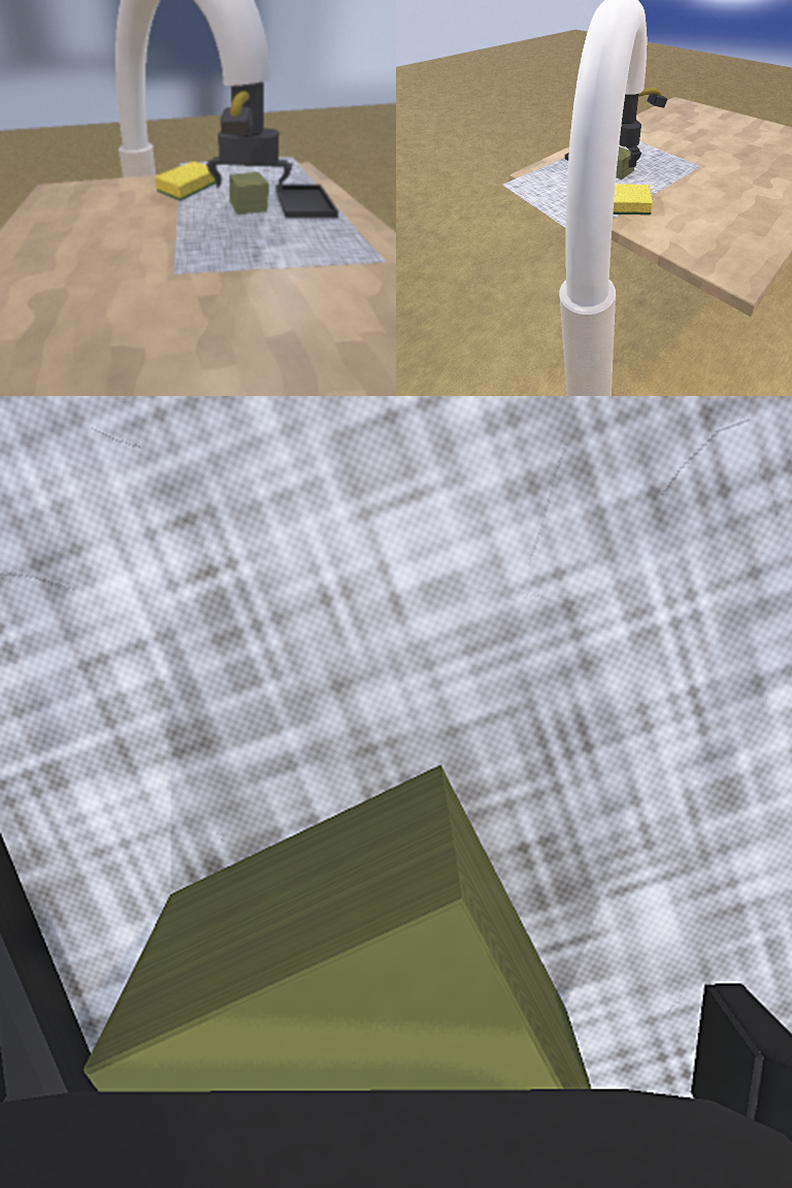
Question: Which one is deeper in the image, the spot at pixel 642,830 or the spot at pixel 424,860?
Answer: the spot at pixel 642,830

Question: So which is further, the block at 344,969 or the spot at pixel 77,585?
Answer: the spot at pixel 77,585

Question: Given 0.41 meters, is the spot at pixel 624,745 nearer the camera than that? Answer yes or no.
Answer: yes

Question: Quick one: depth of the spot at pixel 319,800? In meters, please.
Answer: 0.170 meters

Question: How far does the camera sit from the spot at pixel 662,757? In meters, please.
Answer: 0.168 meters

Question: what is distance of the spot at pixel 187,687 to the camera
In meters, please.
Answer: 0.163 meters

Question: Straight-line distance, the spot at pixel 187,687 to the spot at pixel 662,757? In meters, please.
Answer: 0.082 meters

